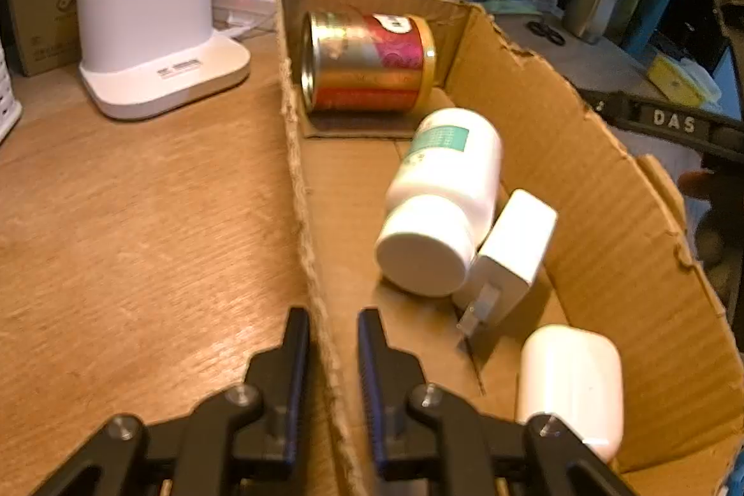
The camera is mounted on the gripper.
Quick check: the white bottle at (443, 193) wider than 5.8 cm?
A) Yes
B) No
B
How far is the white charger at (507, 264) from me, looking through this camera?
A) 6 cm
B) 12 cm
B
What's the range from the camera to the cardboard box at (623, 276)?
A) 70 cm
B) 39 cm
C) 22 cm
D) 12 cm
D
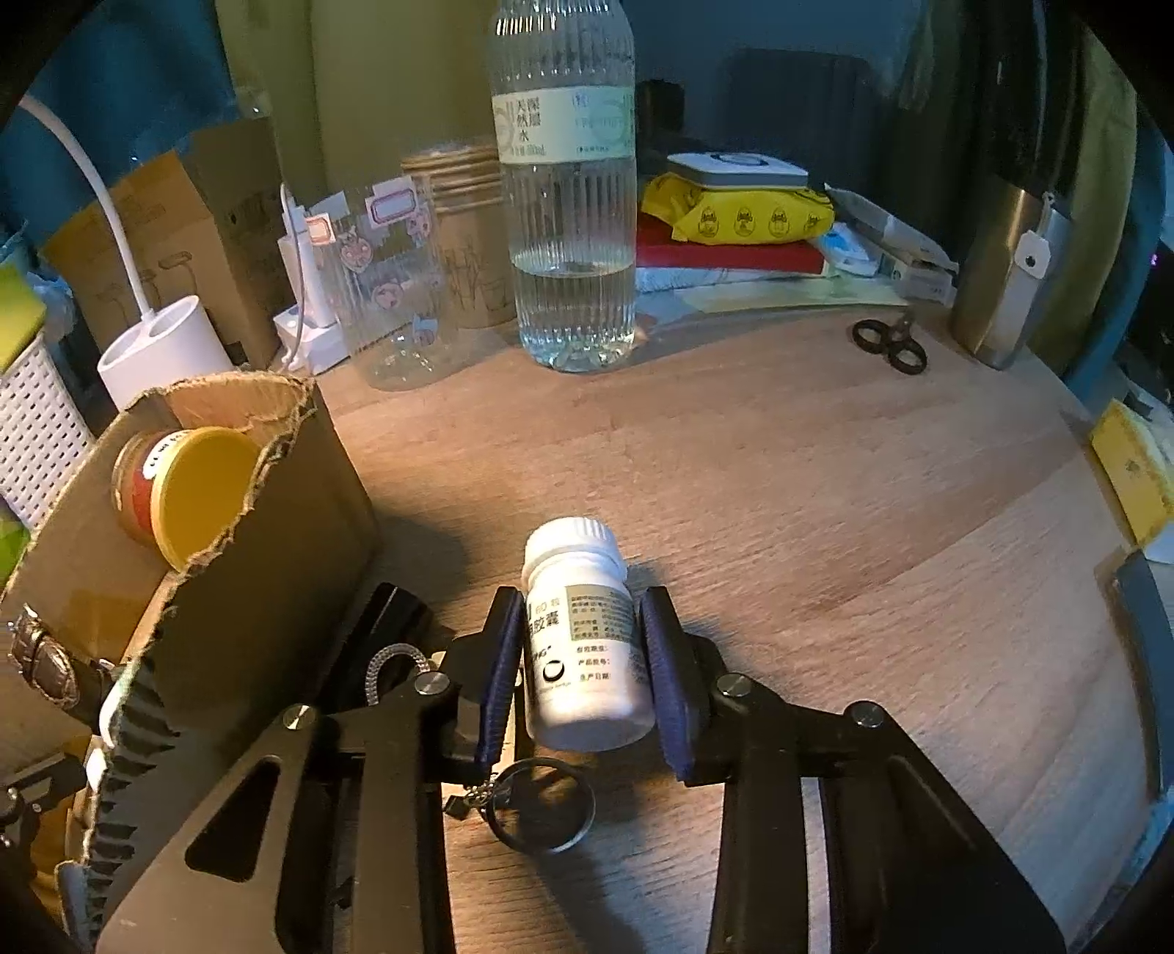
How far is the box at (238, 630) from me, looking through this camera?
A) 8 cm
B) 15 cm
A
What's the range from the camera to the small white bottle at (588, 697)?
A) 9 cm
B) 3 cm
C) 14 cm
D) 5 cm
A
